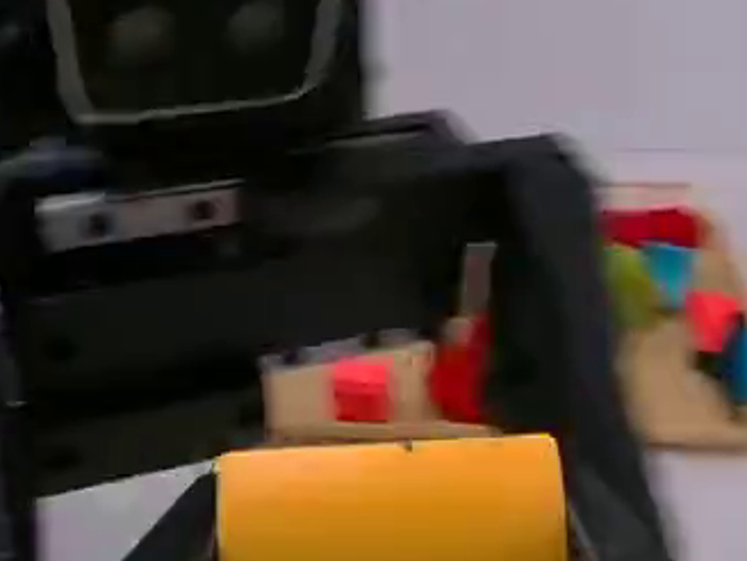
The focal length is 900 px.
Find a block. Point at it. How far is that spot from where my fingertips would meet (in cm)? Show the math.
Where the fingertips would meet: pixel (403, 520), depth ≈ 9.5 cm
Block: pixel (360, 377), depth ≈ 48.3 cm
Forward = object depth - fingertip depth = 48.3 - 9.5 = 38.8 cm
Right of the fingertips ≈ -2.0 cm
Down from the fingertips ≈ 6.4 cm
Total distance = √(forward² + right² + down²) = √(38.8² + (-2.0)² + 6.4²) = 39.4 cm
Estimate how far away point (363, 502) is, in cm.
8.3
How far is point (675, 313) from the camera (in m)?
0.56
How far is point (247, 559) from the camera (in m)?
0.08
